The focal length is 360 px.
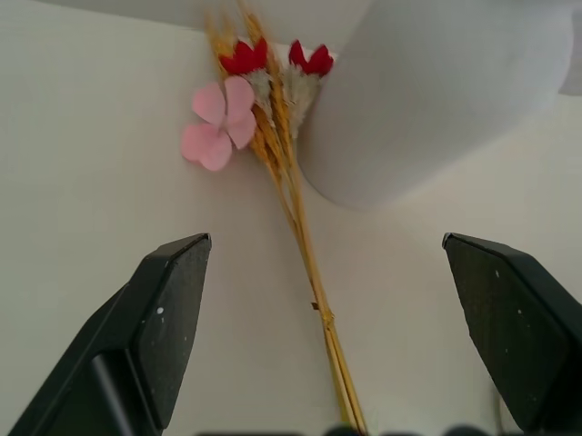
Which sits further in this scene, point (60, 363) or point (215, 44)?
point (215, 44)

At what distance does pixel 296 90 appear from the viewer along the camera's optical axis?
0.209 meters

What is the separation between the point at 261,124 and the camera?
0.198 metres

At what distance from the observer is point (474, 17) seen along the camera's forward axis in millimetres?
111

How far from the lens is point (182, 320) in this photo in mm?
78

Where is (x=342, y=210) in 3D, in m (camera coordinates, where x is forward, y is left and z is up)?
(0.218, -0.031, 0.006)

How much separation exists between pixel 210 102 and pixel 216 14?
0.076m

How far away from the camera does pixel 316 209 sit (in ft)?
0.701

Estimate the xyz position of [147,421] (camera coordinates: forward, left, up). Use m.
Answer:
(0.065, 0.026, -0.037)

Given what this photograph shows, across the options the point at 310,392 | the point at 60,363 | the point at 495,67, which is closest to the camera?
the point at 60,363

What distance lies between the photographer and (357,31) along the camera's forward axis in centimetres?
15.2

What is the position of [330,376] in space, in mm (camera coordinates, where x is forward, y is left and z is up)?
(182, -20, -80)

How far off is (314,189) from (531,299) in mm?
153

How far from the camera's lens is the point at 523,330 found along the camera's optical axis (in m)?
0.068

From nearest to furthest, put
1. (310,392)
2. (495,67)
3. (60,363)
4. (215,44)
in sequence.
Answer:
(60,363) < (495,67) < (310,392) < (215,44)

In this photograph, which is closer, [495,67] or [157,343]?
[157,343]

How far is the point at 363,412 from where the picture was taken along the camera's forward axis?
18.1cm

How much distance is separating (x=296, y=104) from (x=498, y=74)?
11.2 centimetres

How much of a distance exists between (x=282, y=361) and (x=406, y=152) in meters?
0.115

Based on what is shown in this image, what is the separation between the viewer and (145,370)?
0.198 ft

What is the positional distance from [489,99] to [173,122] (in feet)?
0.526

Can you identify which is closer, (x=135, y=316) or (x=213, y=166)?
(x=135, y=316)

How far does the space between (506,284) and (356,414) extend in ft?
0.420
